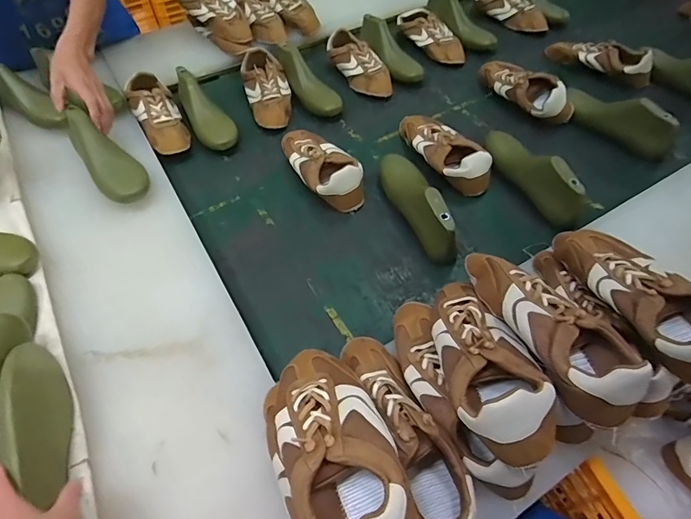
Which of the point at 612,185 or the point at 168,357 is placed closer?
the point at 168,357

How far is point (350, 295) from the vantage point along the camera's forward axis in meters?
0.683

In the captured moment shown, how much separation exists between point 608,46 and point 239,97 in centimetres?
93.0

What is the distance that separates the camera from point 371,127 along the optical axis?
0.966 m

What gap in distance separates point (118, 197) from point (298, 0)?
70.8cm

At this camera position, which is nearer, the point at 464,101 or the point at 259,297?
the point at 259,297

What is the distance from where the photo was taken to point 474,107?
3.260 feet

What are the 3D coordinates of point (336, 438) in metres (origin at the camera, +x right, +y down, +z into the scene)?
(-0.008, 0.167, 0.400)

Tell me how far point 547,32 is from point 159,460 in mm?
1380

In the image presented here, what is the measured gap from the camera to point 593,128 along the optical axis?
3.085 feet

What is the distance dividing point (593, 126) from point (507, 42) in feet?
1.499

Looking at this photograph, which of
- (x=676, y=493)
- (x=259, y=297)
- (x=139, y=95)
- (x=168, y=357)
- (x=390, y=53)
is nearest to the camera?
(x=168, y=357)

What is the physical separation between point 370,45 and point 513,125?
0.415m

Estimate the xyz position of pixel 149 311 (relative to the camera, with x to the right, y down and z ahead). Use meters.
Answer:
(-0.286, 0.076, 0.628)

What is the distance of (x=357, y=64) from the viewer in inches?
40.33

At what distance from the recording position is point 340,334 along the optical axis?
0.645 metres

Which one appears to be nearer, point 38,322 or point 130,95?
point 38,322

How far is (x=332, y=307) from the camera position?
0.672 m

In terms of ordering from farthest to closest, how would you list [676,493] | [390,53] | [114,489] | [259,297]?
[390,53] → [676,493] → [259,297] → [114,489]

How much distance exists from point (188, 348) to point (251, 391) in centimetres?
11.4

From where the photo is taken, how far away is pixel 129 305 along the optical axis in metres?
0.632

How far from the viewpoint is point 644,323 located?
476 millimetres

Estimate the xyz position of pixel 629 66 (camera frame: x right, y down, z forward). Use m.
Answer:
(0.704, -0.476, 1.029)
